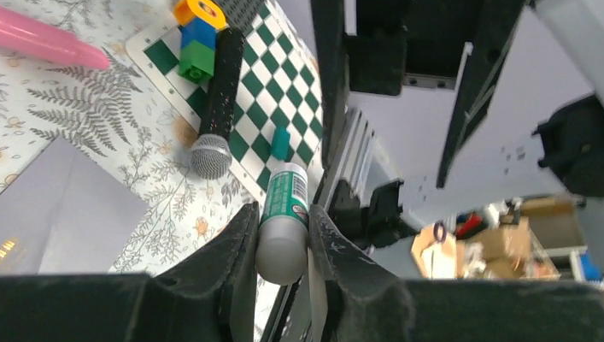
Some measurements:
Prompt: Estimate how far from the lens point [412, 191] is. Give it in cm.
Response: 53.7 cm or so.

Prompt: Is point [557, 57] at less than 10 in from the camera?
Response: no

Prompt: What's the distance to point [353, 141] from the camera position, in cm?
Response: Maybe 78.5 cm.

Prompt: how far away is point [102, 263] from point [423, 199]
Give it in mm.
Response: It's about 401 mm.

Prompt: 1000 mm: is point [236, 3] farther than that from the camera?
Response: no

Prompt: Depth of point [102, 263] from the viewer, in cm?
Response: Roughly 33.6 cm from the viewpoint.

